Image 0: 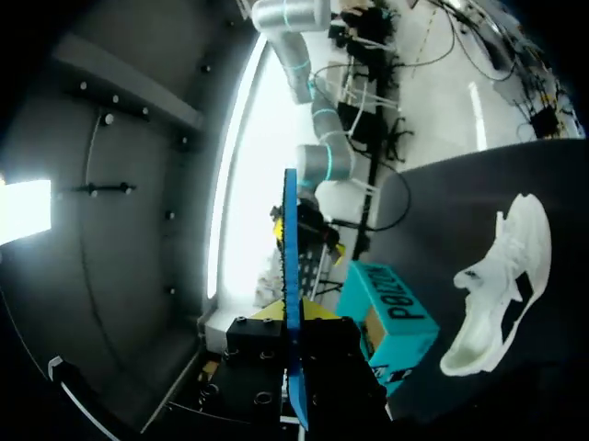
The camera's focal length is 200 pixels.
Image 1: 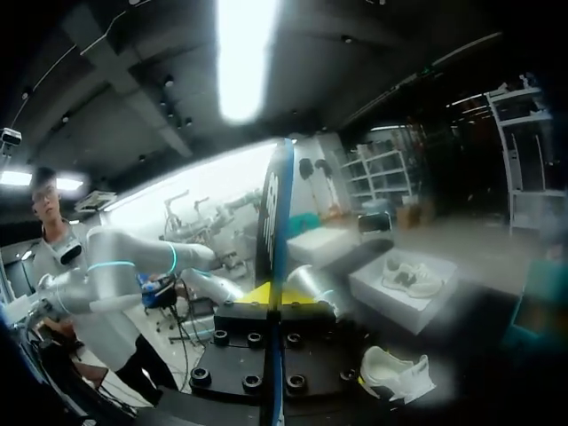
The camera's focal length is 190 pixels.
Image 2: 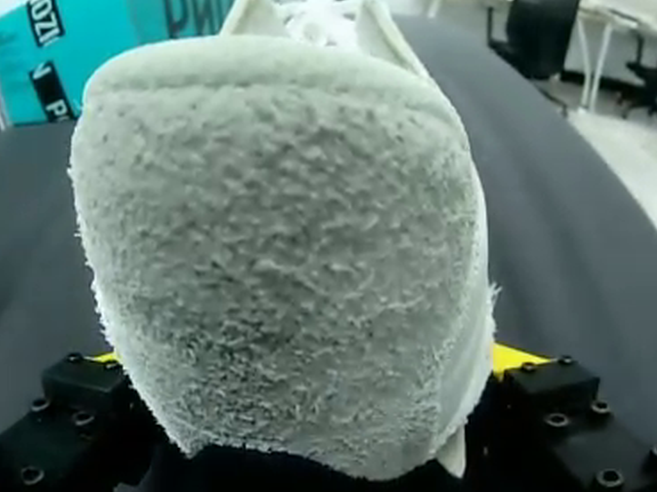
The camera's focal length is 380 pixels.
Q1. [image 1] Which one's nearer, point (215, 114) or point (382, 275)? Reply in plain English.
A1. Pretty sure it's point (382, 275).

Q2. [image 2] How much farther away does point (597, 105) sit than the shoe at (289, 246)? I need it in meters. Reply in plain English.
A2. Point (597, 105) sits 2.25 metres further back.

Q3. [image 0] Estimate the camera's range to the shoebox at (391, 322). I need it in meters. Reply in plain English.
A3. 0.35 metres.

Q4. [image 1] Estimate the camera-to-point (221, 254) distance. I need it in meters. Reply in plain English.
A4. Estimated at 4.03 metres.

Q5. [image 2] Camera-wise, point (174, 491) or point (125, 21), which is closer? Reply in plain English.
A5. The nearer one is point (174, 491).

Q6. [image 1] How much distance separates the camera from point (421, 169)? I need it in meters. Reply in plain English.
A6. Point (421, 169) sits about 2.61 metres away.

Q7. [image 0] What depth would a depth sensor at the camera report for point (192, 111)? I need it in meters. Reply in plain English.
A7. Approximately 2.23 metres.

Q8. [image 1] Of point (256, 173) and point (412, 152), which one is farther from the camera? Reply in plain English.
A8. It's point (256, 173).

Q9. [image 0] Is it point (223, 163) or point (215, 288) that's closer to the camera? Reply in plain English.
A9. Point (223, 163) is nearer.

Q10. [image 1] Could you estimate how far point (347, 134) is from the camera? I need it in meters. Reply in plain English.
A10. I'd estimate 4.63 metres.

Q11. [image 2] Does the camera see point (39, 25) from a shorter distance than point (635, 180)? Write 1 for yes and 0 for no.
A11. 1

